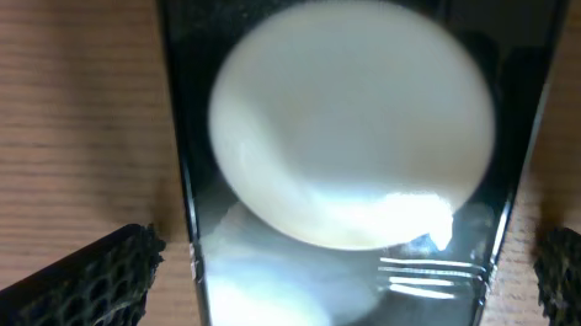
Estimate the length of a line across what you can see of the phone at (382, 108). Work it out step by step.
Real size ≈ 7.2 cm
Opposite edges: (174, 108), (540, 108)
Apparent size = 540 − 174 = 366 px
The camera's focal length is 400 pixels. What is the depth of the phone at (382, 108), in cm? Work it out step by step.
Depth = focal length × real size / apparent size = 400 × 7.2 / 366 = 7.9 cm
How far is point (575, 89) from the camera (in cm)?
8.0
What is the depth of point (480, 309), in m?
0.099
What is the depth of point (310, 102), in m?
0.075
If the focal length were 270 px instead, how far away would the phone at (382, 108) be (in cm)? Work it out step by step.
Depth = focal length × real size / apparent size = 270 × 7.2 / 366 = 5.3 cm
